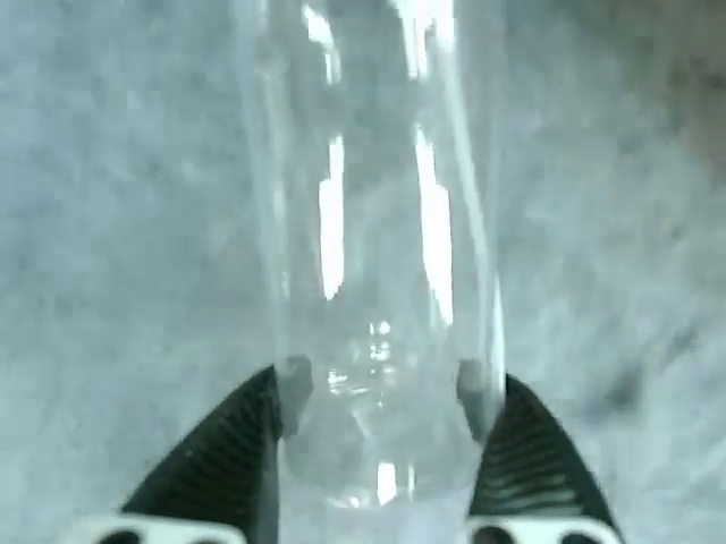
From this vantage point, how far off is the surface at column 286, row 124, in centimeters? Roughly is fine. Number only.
12

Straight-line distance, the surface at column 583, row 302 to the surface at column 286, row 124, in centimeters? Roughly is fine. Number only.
9

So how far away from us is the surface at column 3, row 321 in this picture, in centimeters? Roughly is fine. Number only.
14

